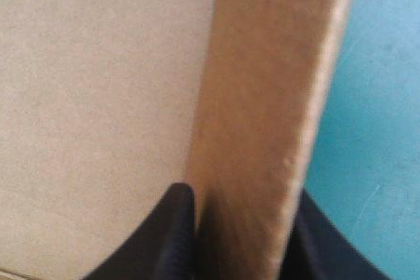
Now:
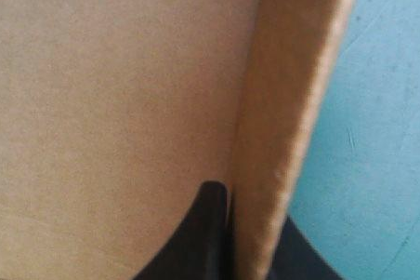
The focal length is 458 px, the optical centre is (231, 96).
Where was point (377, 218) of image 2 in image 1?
out of view
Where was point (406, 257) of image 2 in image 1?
out of view
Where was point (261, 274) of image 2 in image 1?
on the gripper
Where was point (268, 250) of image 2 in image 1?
on the gripper
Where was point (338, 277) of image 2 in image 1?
on the gripper
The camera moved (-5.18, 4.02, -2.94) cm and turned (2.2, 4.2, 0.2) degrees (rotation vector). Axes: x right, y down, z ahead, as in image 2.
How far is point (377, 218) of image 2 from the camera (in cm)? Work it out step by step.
In image 1: out of view, so can't triangulate
Depth: about 21.6 cm
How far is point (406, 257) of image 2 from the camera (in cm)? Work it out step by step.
In image 1: out of view, so can't triangulate
Depth: about 21.7 cm
